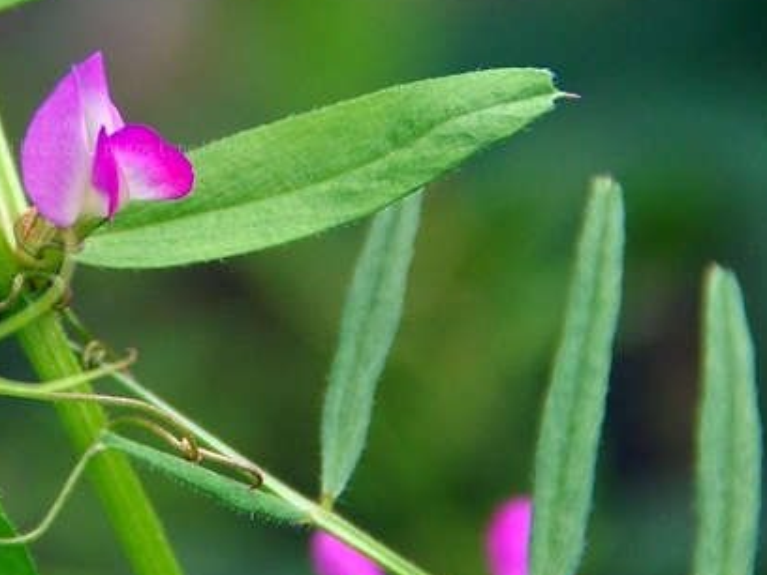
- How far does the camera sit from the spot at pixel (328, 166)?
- 14.5 cm.
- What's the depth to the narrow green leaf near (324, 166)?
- 14.5 cm.
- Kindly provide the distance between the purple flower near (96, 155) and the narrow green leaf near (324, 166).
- 1.3 cm.
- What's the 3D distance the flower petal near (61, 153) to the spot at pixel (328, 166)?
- 1.5 cm.
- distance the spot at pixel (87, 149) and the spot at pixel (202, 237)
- 1.0 cm.
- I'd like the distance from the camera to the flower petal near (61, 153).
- 14.1 cm.
